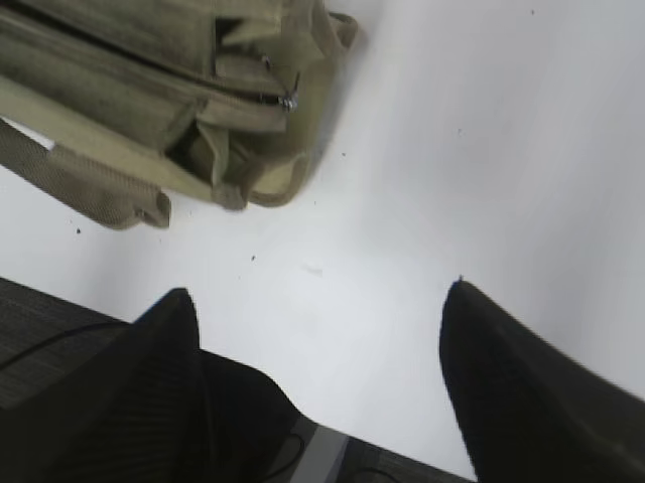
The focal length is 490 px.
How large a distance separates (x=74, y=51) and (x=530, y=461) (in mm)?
182

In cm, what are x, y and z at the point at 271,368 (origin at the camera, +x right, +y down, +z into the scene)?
(-4.1, 11.3, 38.5)

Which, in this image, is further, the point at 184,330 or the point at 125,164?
the point at 125,164

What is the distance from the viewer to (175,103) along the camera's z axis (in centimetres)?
16.9

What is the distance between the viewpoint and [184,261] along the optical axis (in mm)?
391

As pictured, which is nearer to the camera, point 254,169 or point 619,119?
point 254,169

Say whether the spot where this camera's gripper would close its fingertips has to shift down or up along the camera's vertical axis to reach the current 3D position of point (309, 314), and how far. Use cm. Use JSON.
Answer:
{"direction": "down", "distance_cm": 4.4}

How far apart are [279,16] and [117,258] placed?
1.009 ft

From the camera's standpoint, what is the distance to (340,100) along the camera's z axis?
36.2cm

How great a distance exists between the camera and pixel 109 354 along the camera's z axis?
8.8cm

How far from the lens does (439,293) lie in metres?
0.36

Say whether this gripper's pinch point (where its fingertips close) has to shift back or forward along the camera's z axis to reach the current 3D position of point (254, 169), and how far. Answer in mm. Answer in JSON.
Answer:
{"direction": "forward", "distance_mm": 57}

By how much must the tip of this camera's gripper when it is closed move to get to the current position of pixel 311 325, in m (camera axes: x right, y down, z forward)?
(-0.009, 0.053, 0.257)

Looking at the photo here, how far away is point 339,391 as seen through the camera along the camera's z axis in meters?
0.38

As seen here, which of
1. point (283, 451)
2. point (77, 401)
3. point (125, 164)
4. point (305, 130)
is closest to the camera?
point (77, 401)

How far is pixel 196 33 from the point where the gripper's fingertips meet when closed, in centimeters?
10.3

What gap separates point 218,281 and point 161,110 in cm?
23.7

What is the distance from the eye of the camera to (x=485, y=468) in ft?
0.32

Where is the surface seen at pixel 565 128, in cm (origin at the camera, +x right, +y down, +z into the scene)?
(16.4, -6.5, 33.8)

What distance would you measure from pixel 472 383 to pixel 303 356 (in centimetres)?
29.2

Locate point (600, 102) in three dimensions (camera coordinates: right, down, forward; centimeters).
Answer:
(18.4, -8.1, 33.3)

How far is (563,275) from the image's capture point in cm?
34.6

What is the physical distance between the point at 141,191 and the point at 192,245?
8.52 inches

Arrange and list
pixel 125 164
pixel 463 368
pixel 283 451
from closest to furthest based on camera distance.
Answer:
pixel 463 368 → pixel 125 164 → pixel 283 451

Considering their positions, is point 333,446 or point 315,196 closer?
point 315,196

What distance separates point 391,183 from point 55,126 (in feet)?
0.78

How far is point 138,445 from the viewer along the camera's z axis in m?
0.09
